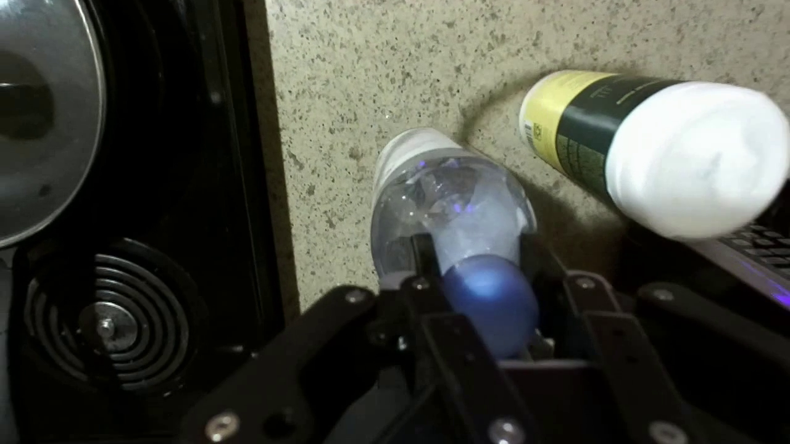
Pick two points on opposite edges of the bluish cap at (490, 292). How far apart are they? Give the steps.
Physical size: about 3.3 cm
Opposite edges: (463, 260), (530, 340)
Size in the image = sqrt((530 - 463)^2 + (340 - 260)^2) = 104 px
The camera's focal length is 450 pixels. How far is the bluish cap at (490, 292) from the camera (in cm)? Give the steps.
Distance = focal length * physical size / size in the image = 450 * 3.3 / 104 = 14.3 cm
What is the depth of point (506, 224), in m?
0.178
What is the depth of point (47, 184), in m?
0.354
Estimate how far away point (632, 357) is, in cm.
9.0
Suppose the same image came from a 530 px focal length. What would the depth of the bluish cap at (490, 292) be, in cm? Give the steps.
Distance = focal length * physical size / size in the image = 530 * 3.3 / 104 = 16.8 cm
